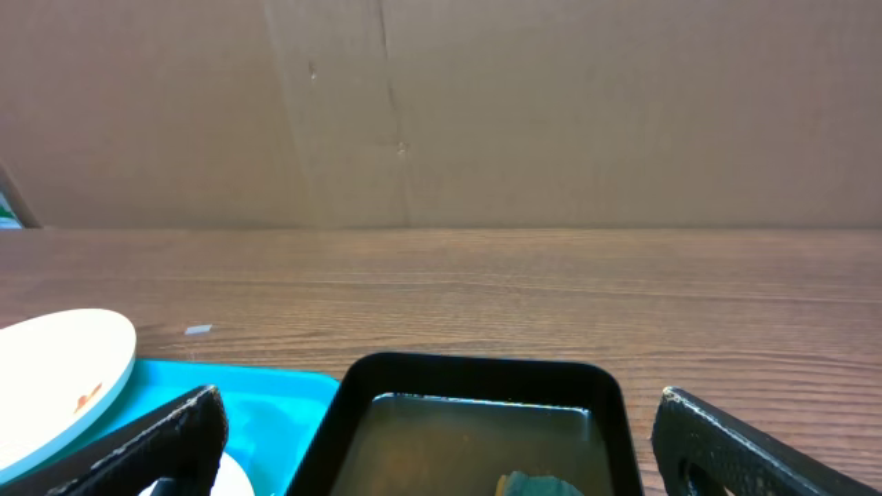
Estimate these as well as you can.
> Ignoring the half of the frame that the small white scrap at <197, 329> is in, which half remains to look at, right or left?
Right
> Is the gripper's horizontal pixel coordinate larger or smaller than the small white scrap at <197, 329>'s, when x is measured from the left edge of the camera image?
Larger
